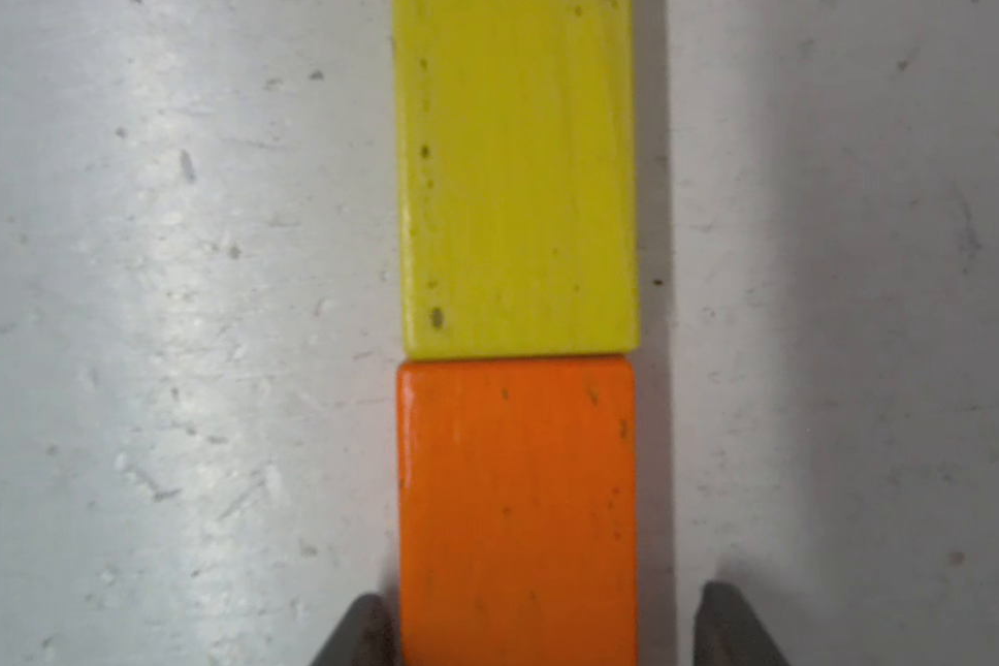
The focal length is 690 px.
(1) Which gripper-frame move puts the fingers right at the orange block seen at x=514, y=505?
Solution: Travel 0.2 centimetres left, 2.4 centimetres up and 0.1 centimetres back.
